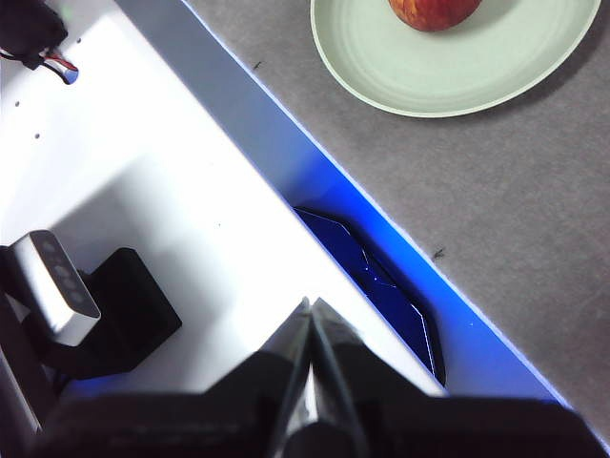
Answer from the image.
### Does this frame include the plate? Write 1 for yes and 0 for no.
1

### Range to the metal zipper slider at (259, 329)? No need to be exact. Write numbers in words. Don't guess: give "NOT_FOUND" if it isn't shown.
NOT_FOUND

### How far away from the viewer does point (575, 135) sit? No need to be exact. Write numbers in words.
Twenty-nine centimetres.

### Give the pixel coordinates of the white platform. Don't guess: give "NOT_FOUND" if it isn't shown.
(143, 190)

